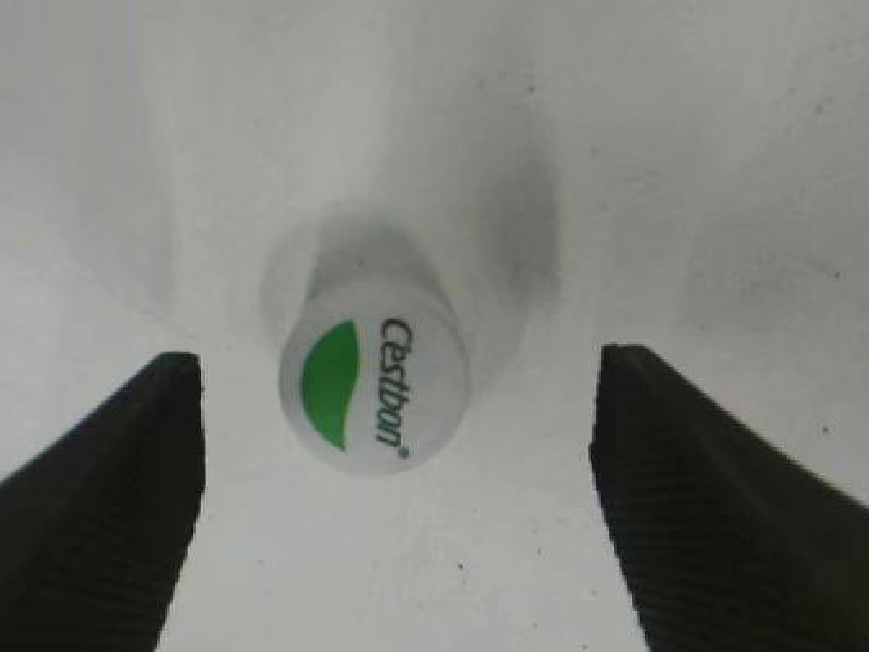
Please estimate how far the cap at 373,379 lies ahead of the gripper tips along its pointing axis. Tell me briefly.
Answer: The approach depth from the fingertips to the cap at 373,379 is about 6 mm.
